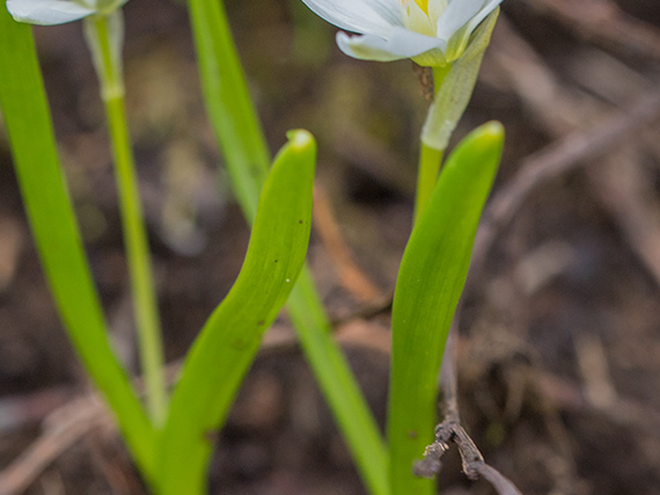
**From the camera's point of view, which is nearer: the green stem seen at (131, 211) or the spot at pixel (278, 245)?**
The spot at pixel (278, 245)

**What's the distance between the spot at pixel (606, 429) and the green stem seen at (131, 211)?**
7.0 cm

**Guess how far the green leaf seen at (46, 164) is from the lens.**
14.1 cm

